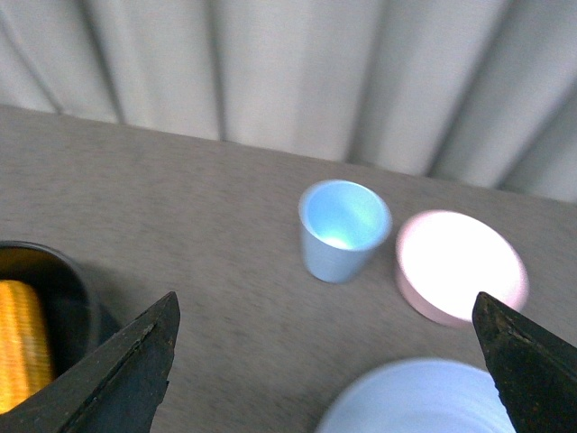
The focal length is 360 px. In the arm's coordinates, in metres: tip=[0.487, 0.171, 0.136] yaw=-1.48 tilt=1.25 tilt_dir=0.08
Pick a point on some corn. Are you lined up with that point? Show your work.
Corn: pixel (27, 369)
Going straight down, the gripper lands: below the image
Error right in the image ≈ -0.193 m
Error up in the image ≈ 0.040 m
Image right, in the arm's axes = (cos(yaw), sin(yaw)) = (cos(-1.48), sin(-1.48)) = (0.091, -0.996)
Image up, in the arm's axes = (-sin(yaw), cos(yaw)) = (0.996, 0.091)
Move = error right × image right + error up × image up = -0.193 × (0.091, -0.996) + 0.040 × (0.996, 0.091) = (0.022, 0.196) m
New position = tip + move = (0.487, 0.171) + (0.022, 0.196) = (0.509, 0.367) m
Distance to move = √(0.022² + 0.196²) = 0.197 m
Lined up (within 0.02 m)? 0.197 ≥ 0.02, so no
